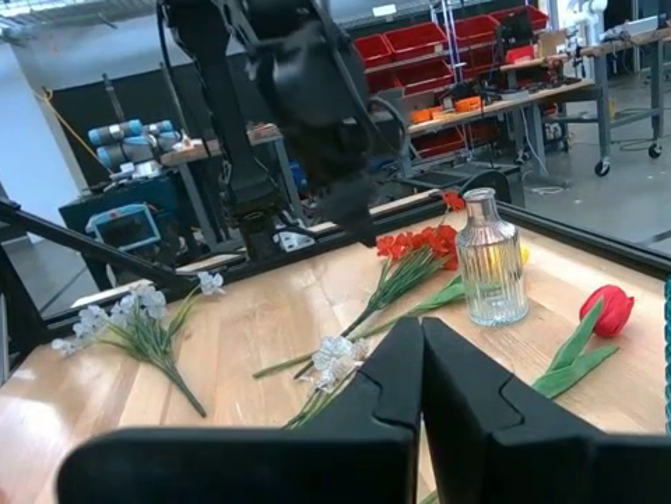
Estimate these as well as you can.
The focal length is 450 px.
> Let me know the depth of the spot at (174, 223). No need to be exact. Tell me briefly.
Looking through the camera, the spot at (174, 223) is about 2.79 m away.
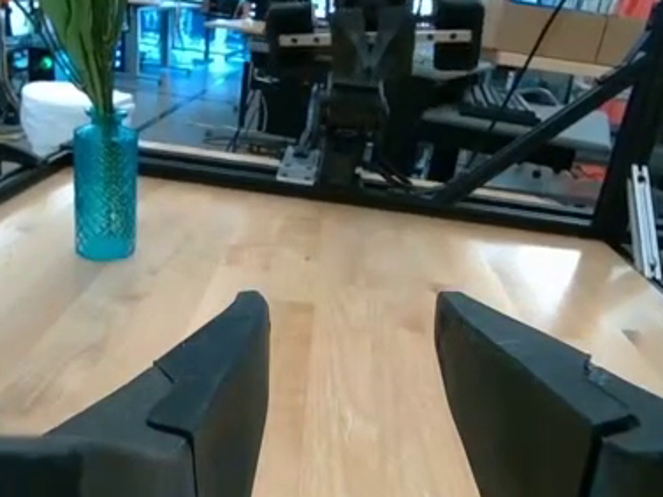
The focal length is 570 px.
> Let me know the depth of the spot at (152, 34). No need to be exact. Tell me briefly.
Looking through the camera, the spot at (152, 34) is about 4.09 m away.
